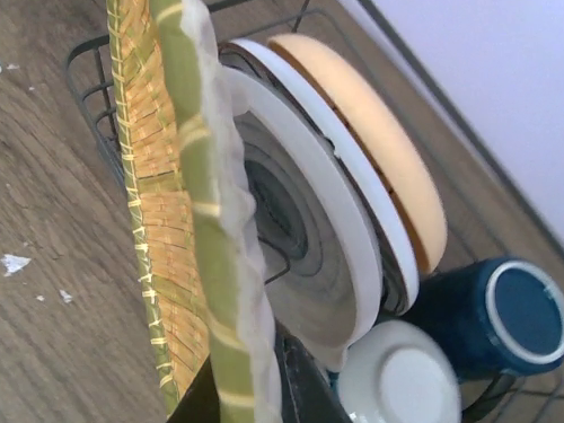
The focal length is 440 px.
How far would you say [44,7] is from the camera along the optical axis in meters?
0.371

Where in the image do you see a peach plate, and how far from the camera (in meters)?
(378,149), 0.226 meters

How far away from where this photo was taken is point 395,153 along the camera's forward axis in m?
0.233

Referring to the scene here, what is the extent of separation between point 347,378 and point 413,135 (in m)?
0.301

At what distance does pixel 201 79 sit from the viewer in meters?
0.066

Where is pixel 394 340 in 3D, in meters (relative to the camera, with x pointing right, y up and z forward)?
(0.075, -0.086, 0.301)

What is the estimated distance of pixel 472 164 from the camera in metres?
0.511

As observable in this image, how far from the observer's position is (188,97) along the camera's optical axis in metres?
0.066

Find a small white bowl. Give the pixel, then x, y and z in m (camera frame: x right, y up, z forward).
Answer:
(401, 396), at (0.074, -0.115, 0.280)

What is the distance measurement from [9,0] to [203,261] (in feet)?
1.371

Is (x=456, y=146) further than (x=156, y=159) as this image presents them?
Yes

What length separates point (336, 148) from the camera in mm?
195

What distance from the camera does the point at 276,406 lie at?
2.50 inches

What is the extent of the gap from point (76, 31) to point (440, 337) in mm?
394

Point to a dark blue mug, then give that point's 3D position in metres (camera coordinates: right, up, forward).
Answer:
(508,323), at (0.152, -0.075, 0.307)

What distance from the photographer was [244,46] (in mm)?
224

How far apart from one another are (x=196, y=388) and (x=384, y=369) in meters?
0.239

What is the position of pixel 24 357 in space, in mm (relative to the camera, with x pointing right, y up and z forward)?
(-170, -96, 279)

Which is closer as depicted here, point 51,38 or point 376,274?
point 376,274

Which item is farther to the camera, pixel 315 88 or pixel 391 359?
pixel 391 359

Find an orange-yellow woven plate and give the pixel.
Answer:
(165, 159)
